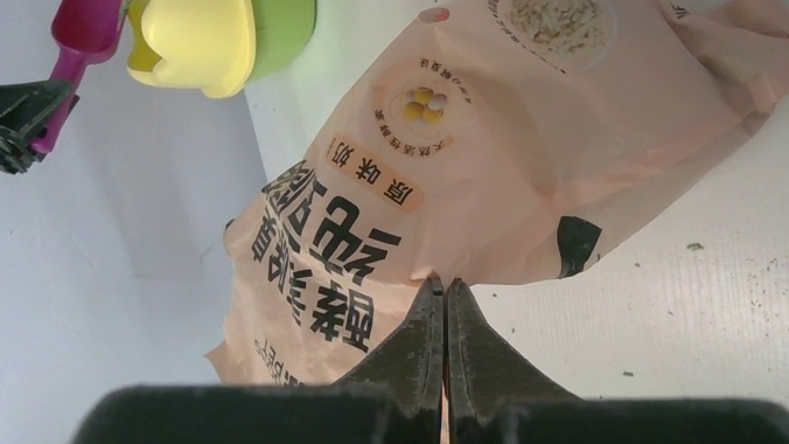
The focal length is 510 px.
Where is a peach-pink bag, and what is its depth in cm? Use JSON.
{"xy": [549, 105], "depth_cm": 16.1}
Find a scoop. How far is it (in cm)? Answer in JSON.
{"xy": [85, 29], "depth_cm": 51.8}
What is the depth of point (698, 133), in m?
0.174
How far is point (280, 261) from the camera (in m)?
0.189
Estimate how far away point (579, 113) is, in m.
0.161
